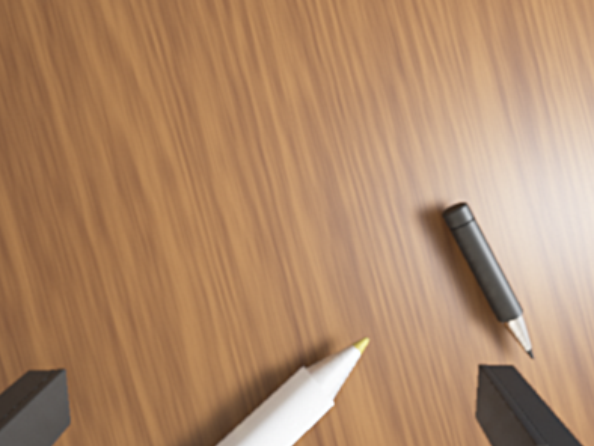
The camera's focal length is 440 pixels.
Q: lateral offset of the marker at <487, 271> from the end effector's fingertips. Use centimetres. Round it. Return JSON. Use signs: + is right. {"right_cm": 9}
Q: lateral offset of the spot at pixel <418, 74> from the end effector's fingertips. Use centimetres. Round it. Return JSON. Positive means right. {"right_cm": 6}
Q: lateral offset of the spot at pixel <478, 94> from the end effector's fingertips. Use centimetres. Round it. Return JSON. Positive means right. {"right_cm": 10}
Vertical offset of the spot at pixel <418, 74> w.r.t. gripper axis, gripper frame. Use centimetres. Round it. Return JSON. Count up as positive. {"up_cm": 10}
